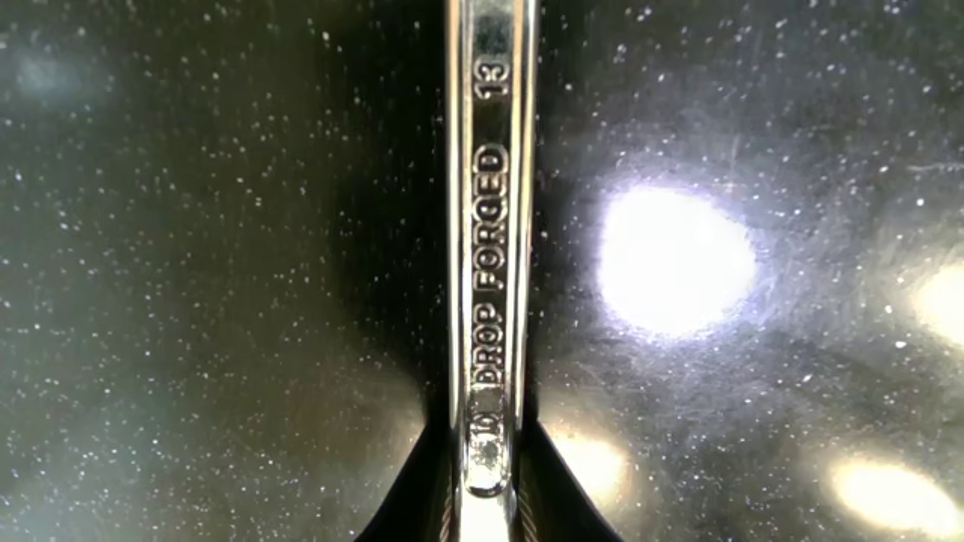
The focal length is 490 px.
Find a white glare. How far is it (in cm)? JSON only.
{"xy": [678, 265], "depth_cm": 8.0}
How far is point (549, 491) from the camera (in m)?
0.069
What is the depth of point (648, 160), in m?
0.074
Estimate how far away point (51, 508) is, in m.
0.100
